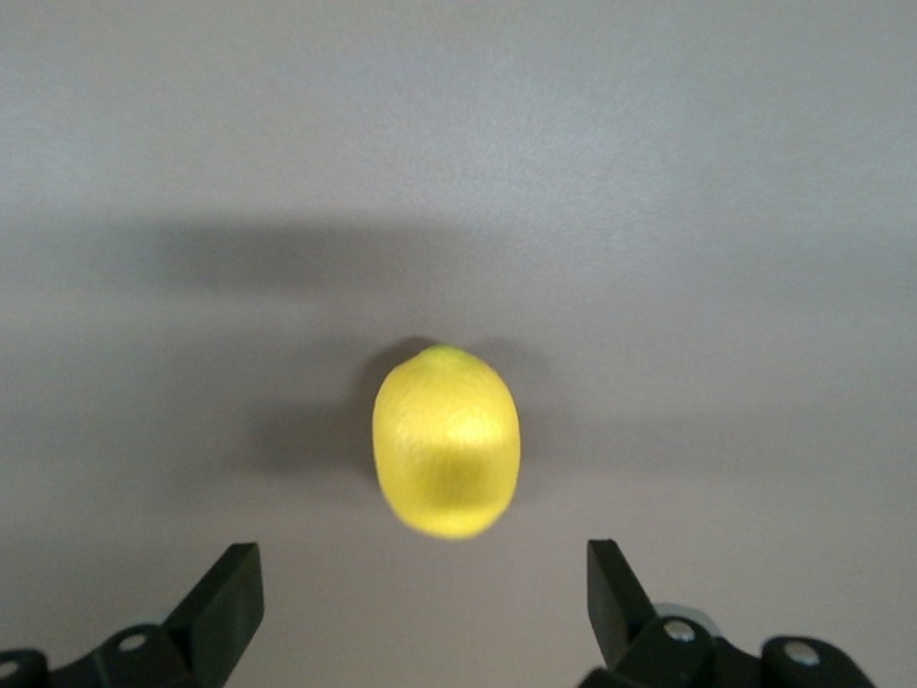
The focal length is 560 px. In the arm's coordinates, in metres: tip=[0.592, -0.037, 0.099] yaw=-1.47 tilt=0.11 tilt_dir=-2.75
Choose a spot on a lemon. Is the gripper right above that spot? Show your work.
Lemon: at (446, 442)
Where the gripper would land: (427, 489)
Error right in the image ≈ 0.008 m
Error up in the image ≈ 0.018 m
Image right, in the arm's axes = (cos(yaw), sin(yaw)) = (cos(-1.47), sin(-1.47)) = (0.101, -0.995)
Image up, in the arm's axes = (-sin(yaw), cos(yaw)) = (0.995, 0.101)
Move = error right × image right + error up × image up = 0.008 × (0.101, -0.995) + 0.018 × (0.995, 0.101) = (0.019, -0.006) m
Goal = tip + move = (0.592, -0.037) + (0.019, -0.006) = (0.611, -0.043) m
Length of the move = √(0.019² + (-0.006)²) = 0.01992 m
Lined up (within 0.02 m)? 0.01992 < 0.02, so yes
